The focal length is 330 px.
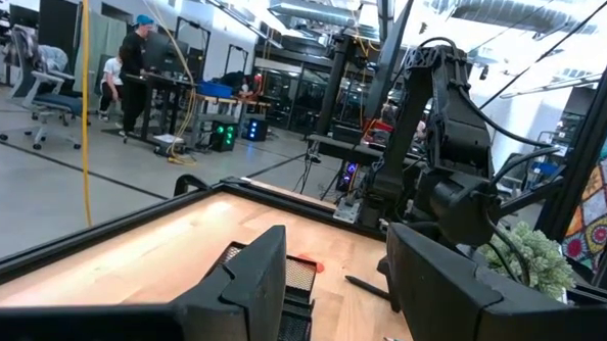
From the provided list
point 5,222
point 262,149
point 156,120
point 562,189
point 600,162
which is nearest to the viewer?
point 562,189

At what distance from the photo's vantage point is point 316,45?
523.4cm

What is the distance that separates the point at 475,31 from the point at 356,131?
4.023m

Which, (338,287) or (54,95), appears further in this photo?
(54,95)

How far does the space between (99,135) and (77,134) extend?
1.275ft

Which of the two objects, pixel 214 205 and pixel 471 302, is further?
pixel 214 205

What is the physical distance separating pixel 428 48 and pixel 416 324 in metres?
0.577

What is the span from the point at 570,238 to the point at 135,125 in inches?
212.80

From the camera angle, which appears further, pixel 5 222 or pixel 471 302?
pixel 5 222

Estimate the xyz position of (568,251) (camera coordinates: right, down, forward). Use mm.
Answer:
(2828, 867, 3450)

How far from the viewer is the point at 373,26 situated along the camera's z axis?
16.126 ft

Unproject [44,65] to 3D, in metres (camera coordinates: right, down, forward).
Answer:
(-2.621, -1.059, 3.350)

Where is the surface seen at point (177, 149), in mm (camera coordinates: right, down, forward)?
(-1610, -265, 4229)

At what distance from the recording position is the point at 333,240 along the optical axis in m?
0.679

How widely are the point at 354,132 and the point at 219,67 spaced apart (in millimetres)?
4486

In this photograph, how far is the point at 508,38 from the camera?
426.8 centimetres

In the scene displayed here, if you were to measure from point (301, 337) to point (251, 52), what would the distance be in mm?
5392

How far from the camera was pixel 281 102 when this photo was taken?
5.296m

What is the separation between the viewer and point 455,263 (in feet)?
0.245

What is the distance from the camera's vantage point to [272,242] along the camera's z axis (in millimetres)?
88

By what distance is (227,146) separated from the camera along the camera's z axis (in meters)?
4.894

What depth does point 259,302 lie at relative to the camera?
66 mm

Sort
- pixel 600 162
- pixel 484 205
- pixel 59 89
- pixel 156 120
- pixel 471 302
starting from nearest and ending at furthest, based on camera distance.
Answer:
pixel 471 302 < pixel 484 205 < pixel 600 162 < pixel 59 89 < pixel 156 120
